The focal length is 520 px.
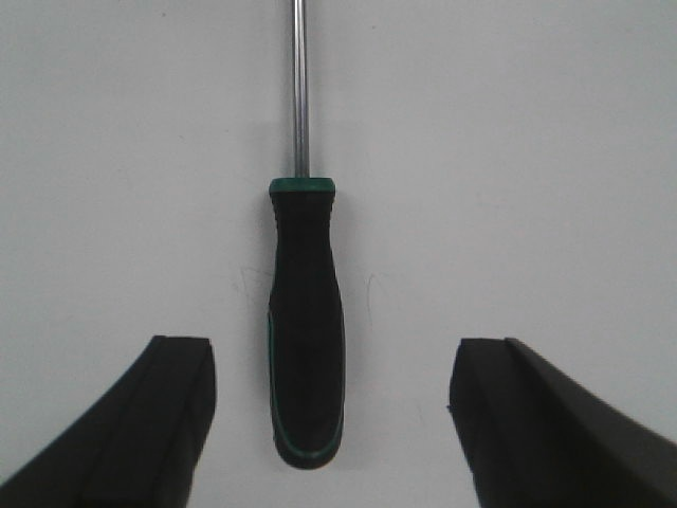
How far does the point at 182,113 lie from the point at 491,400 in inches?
6.61

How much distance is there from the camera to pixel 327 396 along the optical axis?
0.657 ft

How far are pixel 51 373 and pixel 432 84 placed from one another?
0.198 m

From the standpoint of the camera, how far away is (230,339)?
0.224 meters

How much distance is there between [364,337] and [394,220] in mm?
52

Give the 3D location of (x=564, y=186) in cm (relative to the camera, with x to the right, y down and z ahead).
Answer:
(9.8, -2.1, 22.7)

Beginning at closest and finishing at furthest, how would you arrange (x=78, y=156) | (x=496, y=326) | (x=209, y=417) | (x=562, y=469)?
(x=562, y=469) < (x=209, y=417) < (x=78, y=156) < (x=496, y=326)

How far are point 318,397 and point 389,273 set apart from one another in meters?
0.060

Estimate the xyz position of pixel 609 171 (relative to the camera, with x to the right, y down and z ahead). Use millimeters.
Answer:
(117, -28, 227)

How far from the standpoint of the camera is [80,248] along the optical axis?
0.704 ft

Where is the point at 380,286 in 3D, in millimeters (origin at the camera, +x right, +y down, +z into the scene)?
(19, 22, 226)

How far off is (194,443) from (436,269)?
0.150m

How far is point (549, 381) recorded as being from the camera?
0.090m

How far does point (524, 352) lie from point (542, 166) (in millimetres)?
142

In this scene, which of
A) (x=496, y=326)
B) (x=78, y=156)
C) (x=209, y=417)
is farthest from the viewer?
(x=496, y=326)

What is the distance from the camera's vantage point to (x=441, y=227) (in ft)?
0.738

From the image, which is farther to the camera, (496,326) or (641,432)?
(496,326)

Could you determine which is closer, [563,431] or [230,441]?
[563,431]

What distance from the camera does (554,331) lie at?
0.767ft

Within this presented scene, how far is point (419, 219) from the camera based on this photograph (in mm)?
224

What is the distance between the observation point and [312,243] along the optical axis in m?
0.204

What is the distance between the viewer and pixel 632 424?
0.263 feet

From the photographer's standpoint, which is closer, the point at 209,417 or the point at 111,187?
the point at 209,417
